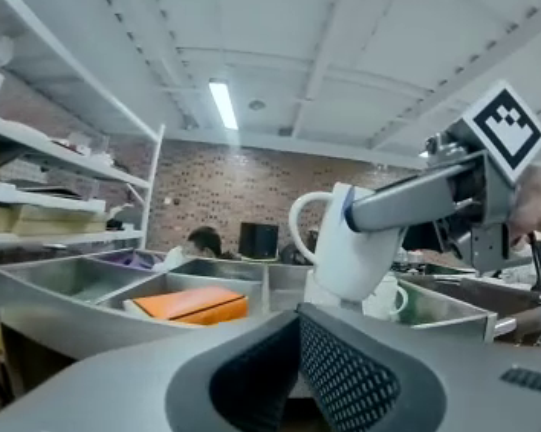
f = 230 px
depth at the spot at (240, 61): 215.5 centimeters
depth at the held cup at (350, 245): 18.0 centimeters
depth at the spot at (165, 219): 348.7 centimeters
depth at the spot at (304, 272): 67.4 centimeters
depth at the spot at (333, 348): 8.3 centimeters
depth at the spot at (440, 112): 247.8 centimeters
